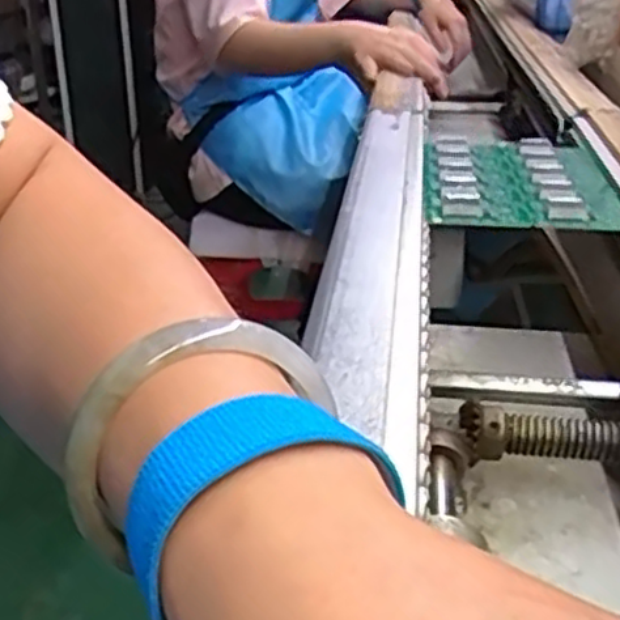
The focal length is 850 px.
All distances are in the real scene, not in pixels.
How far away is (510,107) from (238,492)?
1.211 metres

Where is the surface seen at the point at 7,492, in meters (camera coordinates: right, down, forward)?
(-0.495, 0.298, 1.392)

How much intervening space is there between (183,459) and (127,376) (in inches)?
1.46

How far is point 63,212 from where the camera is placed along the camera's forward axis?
11.12 inches

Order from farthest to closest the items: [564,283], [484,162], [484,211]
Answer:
[564,283] → [484,162] → [484,211]

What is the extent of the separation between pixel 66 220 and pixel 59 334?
5.3 cm

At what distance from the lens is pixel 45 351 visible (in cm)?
24.2

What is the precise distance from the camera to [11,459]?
1.411m

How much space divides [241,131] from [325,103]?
0.178 meters

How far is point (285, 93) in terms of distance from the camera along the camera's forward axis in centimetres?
152.2

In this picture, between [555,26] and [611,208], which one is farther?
[555,26]

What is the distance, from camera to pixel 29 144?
0.302 meters

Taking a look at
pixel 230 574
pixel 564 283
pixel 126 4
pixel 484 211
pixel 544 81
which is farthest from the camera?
pixel 126 4

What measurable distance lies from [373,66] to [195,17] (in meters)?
0.416

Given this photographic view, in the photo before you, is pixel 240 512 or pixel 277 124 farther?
pixel 277 124

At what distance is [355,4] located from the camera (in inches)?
71.40

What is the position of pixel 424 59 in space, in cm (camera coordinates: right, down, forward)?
(13.5, -29.7, 100.3)

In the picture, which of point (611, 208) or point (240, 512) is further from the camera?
point (611, 208)

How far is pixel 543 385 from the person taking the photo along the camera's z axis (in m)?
0.486

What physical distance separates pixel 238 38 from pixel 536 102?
46.3 cm

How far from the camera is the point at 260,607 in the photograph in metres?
0.139

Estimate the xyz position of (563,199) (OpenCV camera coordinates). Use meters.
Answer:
(0.165, -0.072, 0.558)

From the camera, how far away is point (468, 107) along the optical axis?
50.61 inches
